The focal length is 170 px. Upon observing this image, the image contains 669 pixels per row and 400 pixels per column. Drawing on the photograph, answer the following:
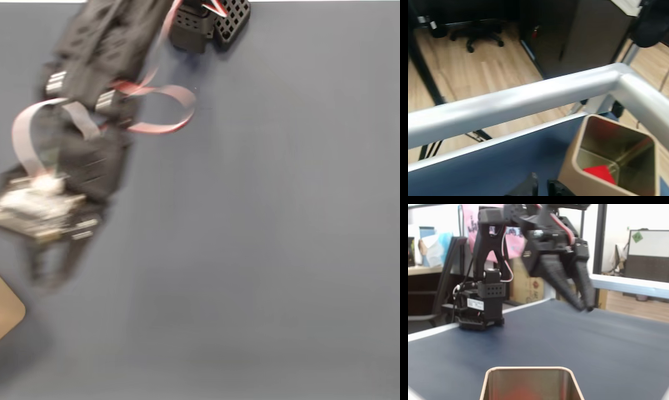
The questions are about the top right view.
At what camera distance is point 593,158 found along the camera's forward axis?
0.782 feet

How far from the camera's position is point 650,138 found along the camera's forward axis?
0.204 meters

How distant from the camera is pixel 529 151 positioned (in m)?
0.234

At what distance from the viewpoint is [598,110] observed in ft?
0.932

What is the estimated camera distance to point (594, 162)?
0.770 feet

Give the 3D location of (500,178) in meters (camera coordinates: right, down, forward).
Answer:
(-0.049, 0.106, 0.206)

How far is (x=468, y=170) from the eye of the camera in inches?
8.15

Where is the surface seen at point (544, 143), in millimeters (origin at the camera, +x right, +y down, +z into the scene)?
(8, 68, 245)

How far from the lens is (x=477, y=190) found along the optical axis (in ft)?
0.636

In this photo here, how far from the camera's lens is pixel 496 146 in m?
0.232

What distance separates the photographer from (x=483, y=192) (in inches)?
7.61

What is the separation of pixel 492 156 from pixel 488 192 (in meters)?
0.045

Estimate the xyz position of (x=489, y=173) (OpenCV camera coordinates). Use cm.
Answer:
(-6.5, 10.1, 20.8)
